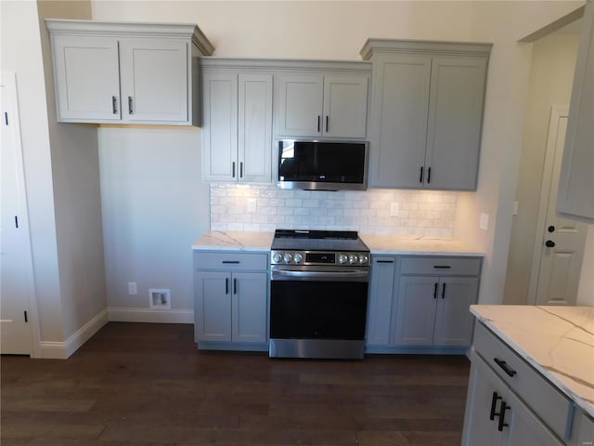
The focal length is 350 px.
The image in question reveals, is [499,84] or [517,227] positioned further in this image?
[517,227]

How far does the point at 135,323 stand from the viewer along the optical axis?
3.57m

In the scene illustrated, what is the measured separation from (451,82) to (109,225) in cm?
341

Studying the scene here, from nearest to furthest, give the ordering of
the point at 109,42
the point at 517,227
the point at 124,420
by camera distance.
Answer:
the point at 124,420
the point at 109,42
the point at 517,227

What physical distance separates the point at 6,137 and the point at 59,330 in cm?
157

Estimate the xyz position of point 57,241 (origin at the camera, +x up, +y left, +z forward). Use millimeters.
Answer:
(-144, 1912, 2795)

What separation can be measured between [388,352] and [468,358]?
0.69 m

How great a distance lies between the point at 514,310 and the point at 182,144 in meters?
2.95

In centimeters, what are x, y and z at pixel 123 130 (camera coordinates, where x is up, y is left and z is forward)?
(87, 164, 332)

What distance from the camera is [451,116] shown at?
2973mm

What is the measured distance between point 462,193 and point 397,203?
0.60 meters

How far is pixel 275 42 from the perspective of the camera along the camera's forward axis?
3246 millimetres

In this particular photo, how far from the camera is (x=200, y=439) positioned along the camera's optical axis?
210 centimetres

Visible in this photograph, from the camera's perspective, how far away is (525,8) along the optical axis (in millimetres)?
2426

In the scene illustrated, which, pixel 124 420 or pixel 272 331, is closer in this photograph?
pixel 124 420

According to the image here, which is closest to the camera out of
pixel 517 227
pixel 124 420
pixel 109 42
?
pixel 124 420

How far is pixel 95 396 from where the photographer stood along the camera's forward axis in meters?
2.46

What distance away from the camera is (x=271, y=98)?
3.00 metres

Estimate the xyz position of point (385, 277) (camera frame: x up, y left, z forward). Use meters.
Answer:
(-0.46, -0.74, 2.94)

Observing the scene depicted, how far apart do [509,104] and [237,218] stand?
2.48 metres

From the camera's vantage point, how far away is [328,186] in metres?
3.03

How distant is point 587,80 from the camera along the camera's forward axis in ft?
4.73

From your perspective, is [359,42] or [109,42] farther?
[359,42]
